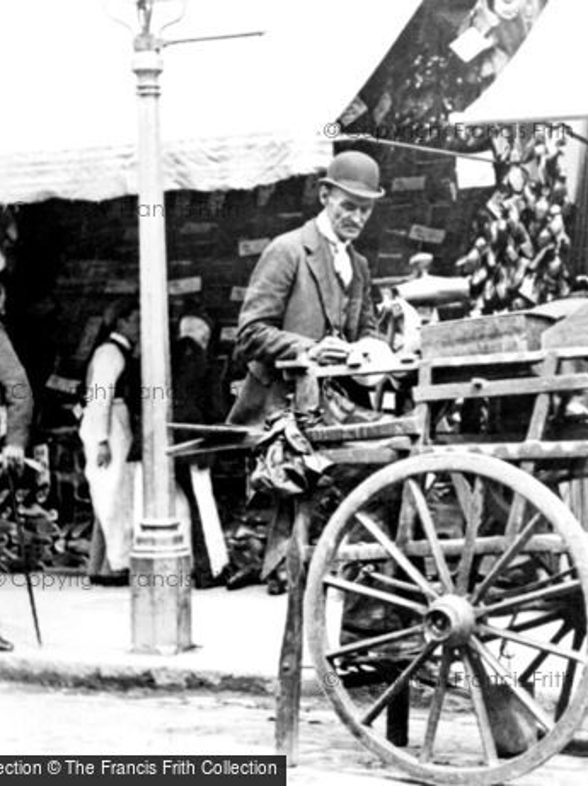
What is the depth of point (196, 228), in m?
12.45
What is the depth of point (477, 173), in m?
10.68
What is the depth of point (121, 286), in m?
12.76
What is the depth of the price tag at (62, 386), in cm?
1278.9
